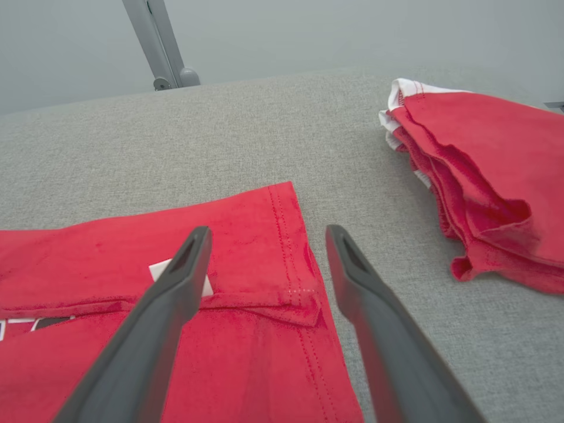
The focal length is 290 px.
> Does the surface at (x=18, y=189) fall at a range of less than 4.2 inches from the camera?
no
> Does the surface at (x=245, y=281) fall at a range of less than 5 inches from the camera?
no
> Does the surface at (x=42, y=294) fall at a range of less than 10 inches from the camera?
yes
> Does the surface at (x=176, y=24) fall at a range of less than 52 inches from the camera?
yes
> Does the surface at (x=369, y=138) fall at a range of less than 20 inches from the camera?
yes
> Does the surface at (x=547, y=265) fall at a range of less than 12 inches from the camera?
yes
